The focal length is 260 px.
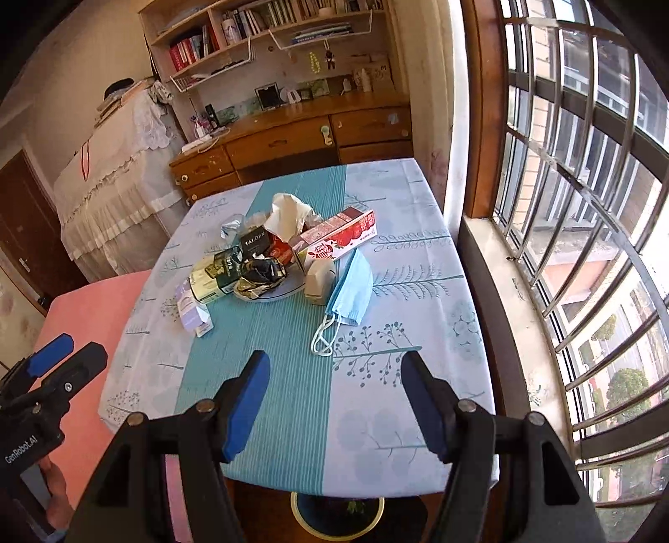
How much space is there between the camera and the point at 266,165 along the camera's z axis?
41.16 inches

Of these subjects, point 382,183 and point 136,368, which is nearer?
point 136,368

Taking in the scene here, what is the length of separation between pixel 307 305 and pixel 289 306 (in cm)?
2.7

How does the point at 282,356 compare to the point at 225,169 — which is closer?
the point at 282,356

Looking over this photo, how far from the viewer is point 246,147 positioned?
0.961 metres

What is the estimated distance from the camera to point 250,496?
0.685 metres

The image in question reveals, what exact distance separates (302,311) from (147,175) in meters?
1.268

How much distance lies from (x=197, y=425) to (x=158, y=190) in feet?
4.712

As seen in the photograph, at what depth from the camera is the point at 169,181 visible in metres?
1.089

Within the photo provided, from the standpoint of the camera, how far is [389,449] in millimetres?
221

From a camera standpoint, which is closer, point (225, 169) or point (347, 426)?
point (347, 426)

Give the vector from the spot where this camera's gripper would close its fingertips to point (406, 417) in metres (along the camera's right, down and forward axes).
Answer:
(0.074, 0.101, 0.109)

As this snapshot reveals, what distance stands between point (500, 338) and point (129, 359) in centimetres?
95.1

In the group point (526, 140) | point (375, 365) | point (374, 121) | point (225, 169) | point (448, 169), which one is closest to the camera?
point (375, 365)

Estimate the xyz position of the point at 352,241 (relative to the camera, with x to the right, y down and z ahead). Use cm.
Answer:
(2.6, -7.1, 38.6)

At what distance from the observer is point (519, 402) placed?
1.678 ft

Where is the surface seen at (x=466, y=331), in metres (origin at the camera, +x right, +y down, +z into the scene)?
(0.160, 0.054, 0.281)

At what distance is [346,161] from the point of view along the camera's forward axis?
1022 mm

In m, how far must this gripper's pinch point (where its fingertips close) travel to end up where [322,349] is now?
0.186

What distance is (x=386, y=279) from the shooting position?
35.5cm

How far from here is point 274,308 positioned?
1.191 ft

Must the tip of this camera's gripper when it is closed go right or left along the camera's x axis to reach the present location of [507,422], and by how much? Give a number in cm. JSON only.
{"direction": "right", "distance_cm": 5.9}

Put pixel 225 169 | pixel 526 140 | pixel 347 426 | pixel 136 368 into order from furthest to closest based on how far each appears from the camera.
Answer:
1. pixel 225 169
2. pixel 526 140
3. pixel 136 368
4. pixel 347 426

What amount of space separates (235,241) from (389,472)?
18.69 inches

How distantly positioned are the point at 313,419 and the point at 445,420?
223mm

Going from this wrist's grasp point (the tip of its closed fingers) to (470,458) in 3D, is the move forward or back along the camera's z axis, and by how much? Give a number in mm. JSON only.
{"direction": "back", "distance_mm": 79}

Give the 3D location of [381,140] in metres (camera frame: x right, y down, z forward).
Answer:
(0.191, -0.616, 0.926)
